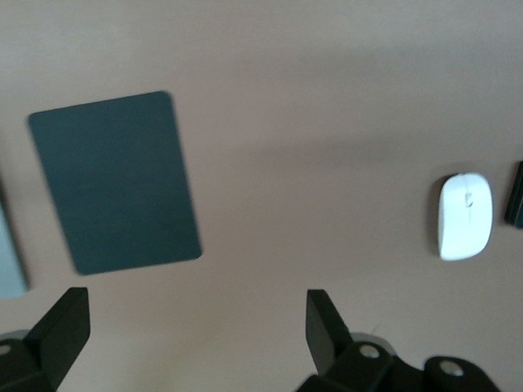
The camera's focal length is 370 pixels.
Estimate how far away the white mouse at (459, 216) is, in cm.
44.1
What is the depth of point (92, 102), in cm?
40.1
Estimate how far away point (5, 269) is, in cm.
45.0
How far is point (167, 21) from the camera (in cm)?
38.0
